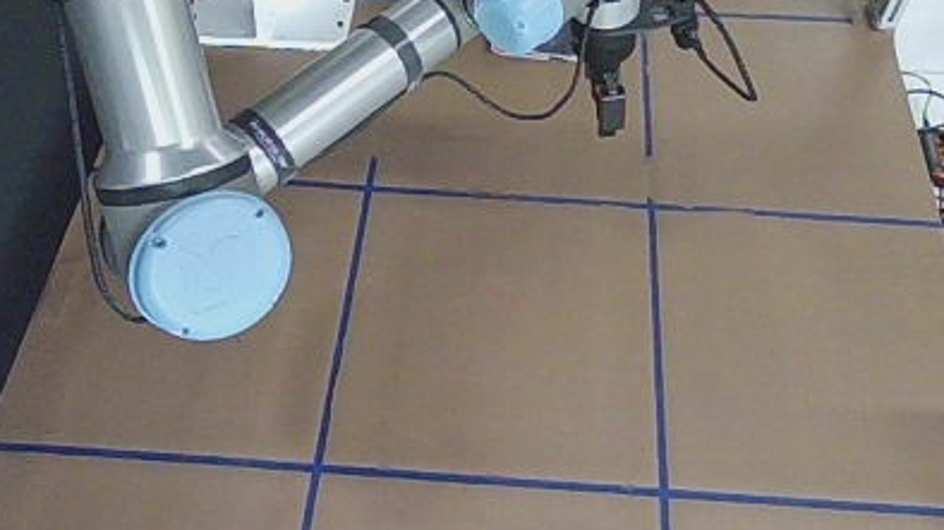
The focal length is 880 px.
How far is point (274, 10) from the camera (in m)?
1.413
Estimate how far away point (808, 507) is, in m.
1.000
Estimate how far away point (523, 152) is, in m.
1.296
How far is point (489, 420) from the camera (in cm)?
105.8
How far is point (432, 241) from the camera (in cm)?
120.3
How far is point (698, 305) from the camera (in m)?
1.146
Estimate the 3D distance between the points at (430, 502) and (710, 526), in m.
0.314
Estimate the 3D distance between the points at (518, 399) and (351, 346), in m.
0.222
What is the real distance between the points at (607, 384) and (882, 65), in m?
0.725
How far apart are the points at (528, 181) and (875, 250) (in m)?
0.481
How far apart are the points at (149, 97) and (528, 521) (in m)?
0.627
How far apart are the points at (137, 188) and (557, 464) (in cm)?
60.2
